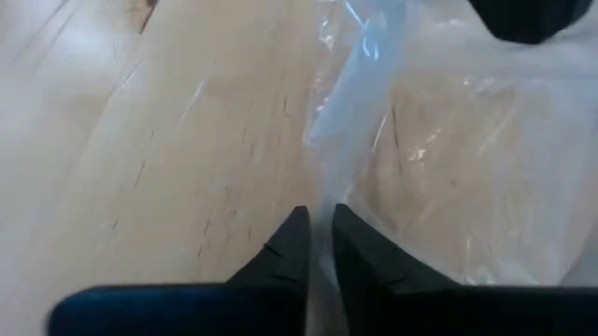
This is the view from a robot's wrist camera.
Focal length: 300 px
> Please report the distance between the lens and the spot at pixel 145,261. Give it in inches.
4.3 inches
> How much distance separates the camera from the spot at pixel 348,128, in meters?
0.131 meters
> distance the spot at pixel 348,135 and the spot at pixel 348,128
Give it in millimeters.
4 millimeters
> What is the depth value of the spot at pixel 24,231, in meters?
0.115 meters
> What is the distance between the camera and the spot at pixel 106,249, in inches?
4.4 inches
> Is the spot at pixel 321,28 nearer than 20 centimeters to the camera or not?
yes
